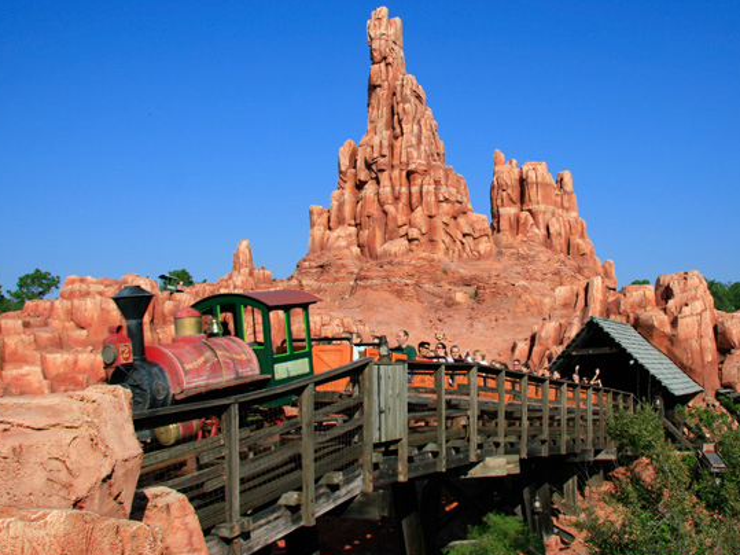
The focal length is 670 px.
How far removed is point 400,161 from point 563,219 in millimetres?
20539

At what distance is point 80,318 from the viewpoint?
107 feet

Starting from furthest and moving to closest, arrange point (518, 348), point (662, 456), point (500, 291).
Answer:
point (500, 291), point (518, 348), point (662, 456)

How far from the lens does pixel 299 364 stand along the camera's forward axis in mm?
12383

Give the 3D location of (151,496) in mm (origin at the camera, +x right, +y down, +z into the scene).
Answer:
(-1394, 1399, 4405)

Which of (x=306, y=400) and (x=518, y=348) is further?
(x=518, y=348)

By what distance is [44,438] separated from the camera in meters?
3.18

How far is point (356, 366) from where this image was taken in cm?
731

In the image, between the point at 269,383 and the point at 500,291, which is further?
the point at 500,291

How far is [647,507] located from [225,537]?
29.3 ft

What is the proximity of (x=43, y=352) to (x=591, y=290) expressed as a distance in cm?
2691

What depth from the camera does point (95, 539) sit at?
2.82 m

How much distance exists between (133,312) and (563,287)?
3868 centimetres

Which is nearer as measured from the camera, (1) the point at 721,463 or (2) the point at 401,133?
(1) the point at 721,463

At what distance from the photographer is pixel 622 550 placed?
29.2 ft

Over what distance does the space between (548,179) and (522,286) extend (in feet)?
71.2

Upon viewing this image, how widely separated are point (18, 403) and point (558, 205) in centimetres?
7507

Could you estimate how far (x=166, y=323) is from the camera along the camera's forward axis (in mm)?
35291

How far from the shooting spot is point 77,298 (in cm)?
3421

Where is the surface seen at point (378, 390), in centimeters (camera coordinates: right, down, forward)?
(10, 130, 777)

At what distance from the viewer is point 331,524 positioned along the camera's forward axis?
16.5 meters

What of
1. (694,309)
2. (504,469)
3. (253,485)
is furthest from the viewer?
(694,309)

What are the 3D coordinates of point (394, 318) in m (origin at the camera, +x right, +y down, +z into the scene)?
(2.00, 3.20, 53.53)
